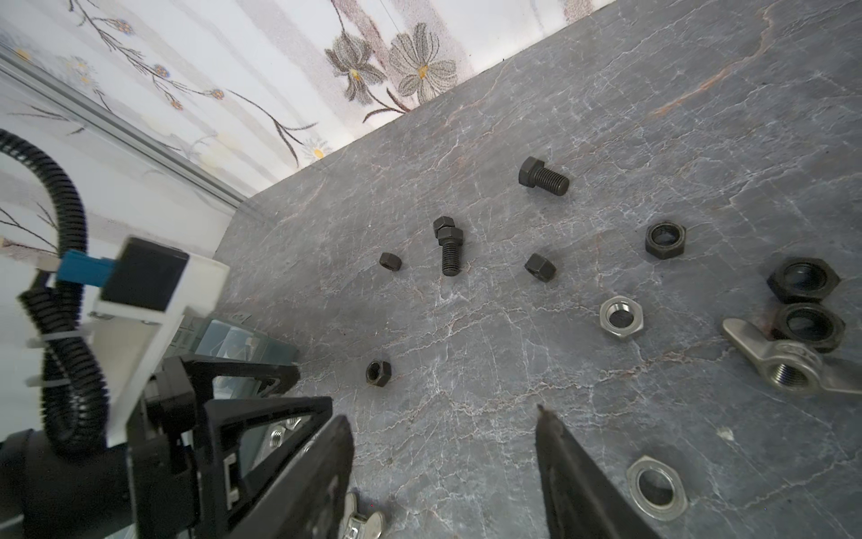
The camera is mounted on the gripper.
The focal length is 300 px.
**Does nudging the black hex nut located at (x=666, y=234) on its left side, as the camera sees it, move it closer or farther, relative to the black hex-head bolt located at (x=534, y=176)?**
Farther.

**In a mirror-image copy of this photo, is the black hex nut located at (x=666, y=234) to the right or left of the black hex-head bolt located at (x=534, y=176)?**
Left.

